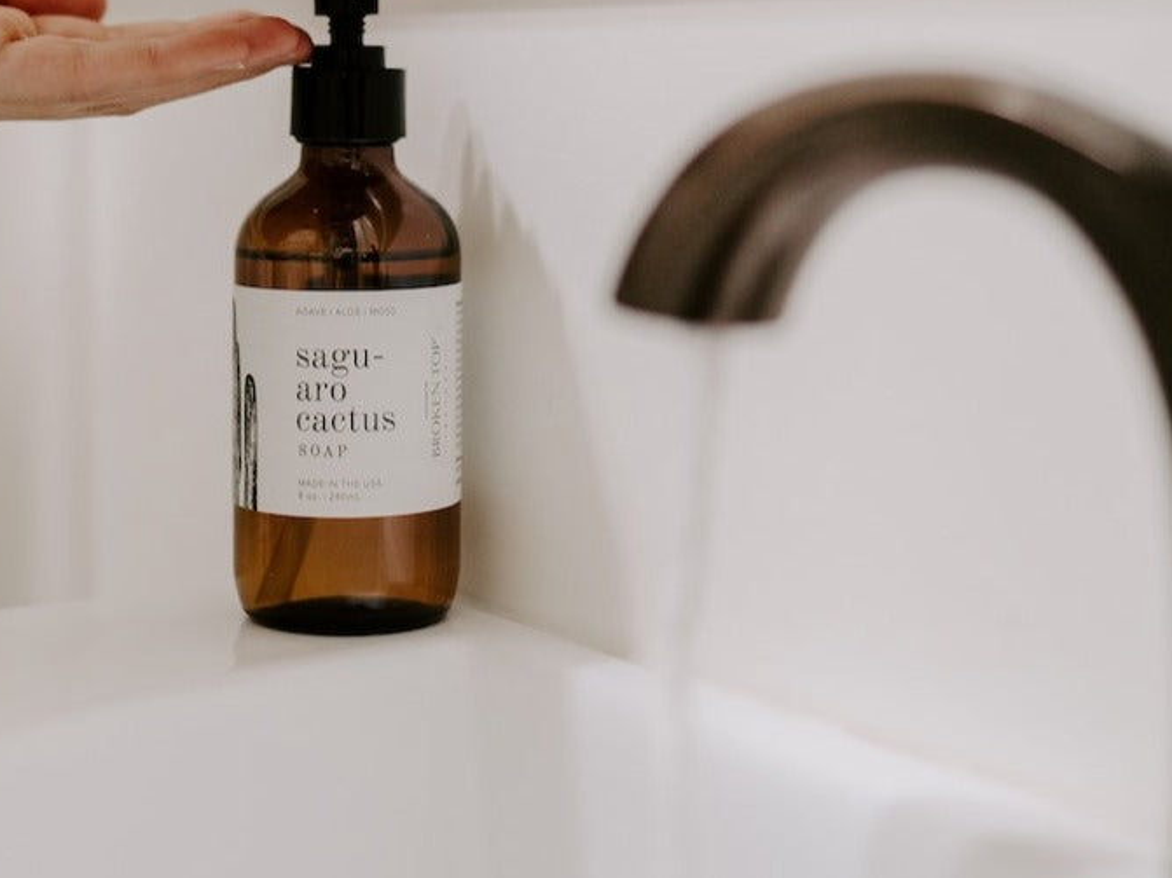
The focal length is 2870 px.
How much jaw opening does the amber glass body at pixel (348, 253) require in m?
0.059
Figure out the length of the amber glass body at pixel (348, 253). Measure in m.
0.129
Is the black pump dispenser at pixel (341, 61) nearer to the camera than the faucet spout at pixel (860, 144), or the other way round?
faucet spout
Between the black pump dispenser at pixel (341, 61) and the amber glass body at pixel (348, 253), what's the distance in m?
0.051
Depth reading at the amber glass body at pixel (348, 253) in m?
0.756
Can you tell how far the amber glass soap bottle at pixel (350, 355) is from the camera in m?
0.749
